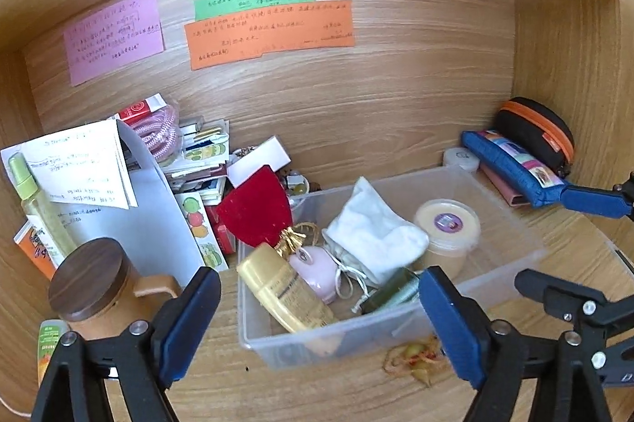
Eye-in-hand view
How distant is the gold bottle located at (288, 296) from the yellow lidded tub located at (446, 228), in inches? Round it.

About 6in

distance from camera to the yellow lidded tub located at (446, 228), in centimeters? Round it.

About 24cm

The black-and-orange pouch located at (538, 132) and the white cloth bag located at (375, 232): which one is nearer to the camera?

The white cloth bag

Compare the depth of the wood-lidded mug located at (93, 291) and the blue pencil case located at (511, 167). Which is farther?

The blue pencil case

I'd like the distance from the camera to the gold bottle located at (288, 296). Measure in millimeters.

About 199mm

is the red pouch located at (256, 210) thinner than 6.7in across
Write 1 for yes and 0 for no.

1

